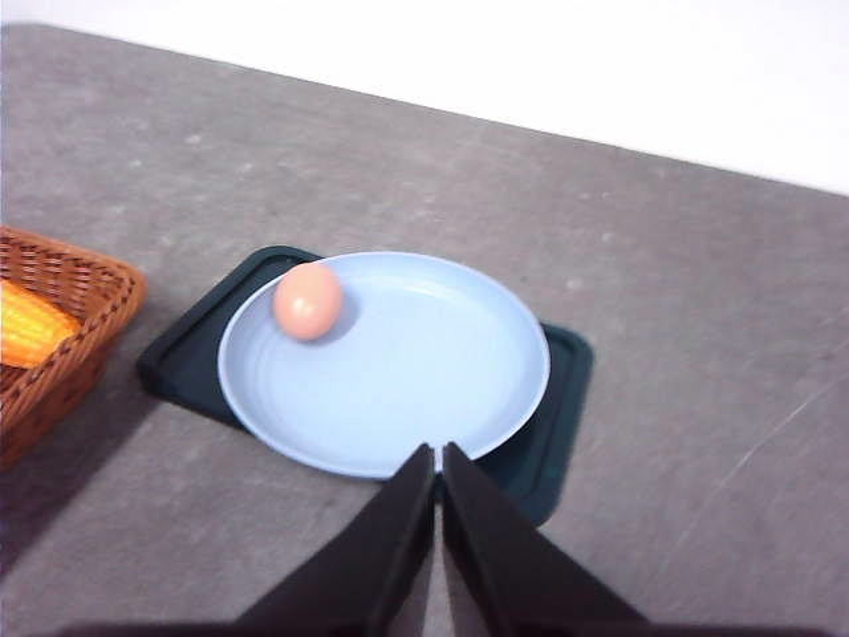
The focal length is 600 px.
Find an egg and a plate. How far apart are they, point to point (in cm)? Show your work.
Egg: at (308, 295), depth ≈ 38.4 cm
Plate: at (431, 357), depth ≈ 40.0 cm
Gap across the image ≈ 8.9 cm
Depth gap = 40.0 - 38.4 = 1.6 cm
Straight-line distance = √(gap across the image² + depth gap²) = √(8.9² + 1.6²) = 9.0 cm
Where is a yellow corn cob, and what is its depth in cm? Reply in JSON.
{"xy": [33, 328], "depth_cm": 33.7}
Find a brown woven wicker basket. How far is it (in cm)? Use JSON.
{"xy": [93, 285], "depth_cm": 36.8}
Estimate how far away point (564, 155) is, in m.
0.670
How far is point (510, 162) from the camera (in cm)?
64.8
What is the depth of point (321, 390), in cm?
37.2
